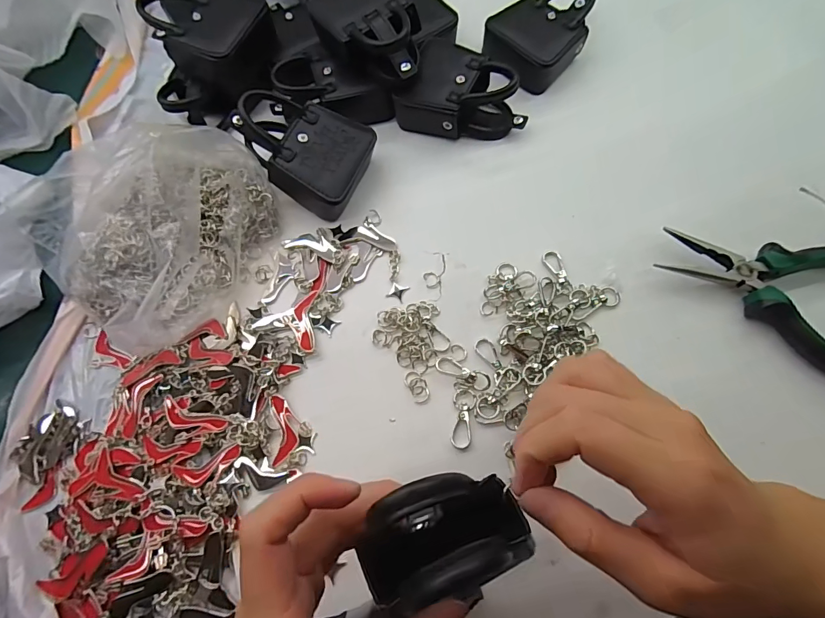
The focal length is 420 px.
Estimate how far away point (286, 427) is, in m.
0.285
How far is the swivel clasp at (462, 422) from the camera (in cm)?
28.3
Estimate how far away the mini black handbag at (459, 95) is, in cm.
35.8
